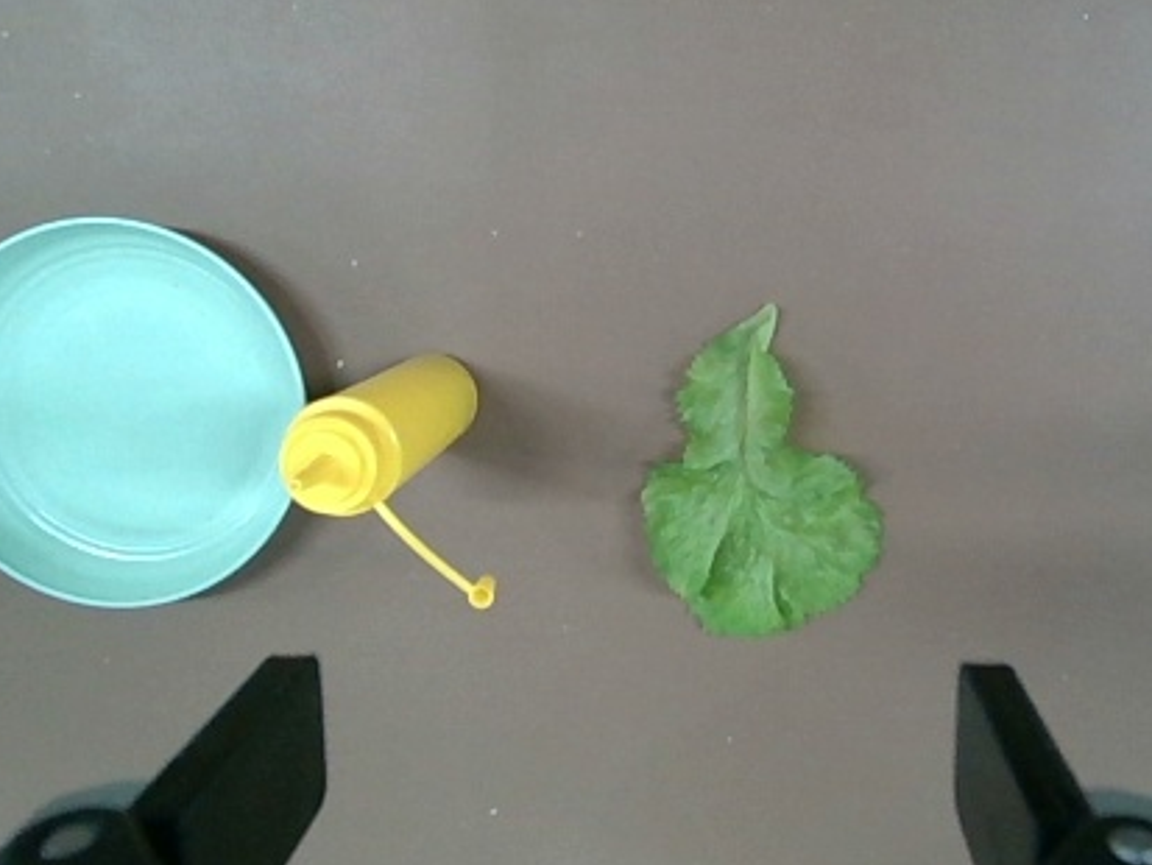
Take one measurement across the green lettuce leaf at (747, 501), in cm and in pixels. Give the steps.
True size ≈ 14.5 cm
Endpoints: (684, 375), (807, 618)
Size in pixels = √((807 − 684)² + (618 − 375)²) = 272 px
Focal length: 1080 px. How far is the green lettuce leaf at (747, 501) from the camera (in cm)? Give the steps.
Distance from the camera = focal length × true size / size in pixels = 1080 × 14.5 / 272 = 57.6 cm
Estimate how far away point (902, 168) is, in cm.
54.5
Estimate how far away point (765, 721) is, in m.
0.575
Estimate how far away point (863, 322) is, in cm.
55.3
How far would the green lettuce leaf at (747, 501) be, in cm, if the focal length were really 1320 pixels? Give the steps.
Distance from the camera = focal length × true size / size in pixels = 1320 × 14.5 / 272 = 70.4 cm
